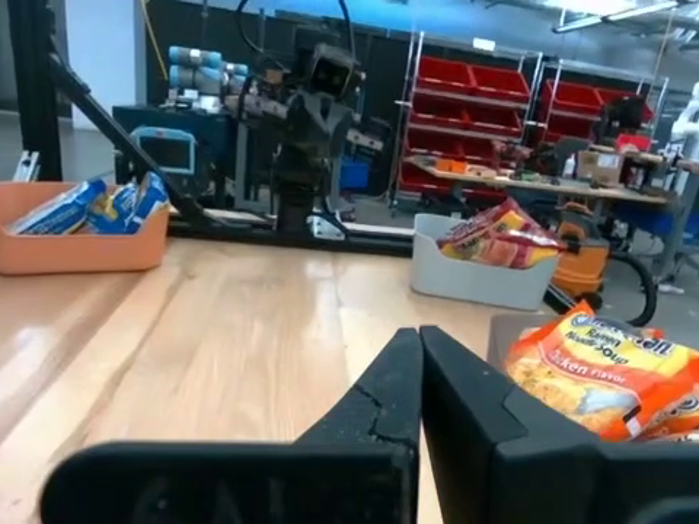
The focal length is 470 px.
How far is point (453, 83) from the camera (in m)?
4.38
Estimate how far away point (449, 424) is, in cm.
7.7
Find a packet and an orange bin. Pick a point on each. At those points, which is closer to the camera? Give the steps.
Packet: at (607, 376), depth ~ 31.7 cm
Orange bin: at (3, 201), depth ~ 56.6 cm
Compare the depths: 31.7 < 56.6
Closer: packet
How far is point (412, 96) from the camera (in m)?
4.43
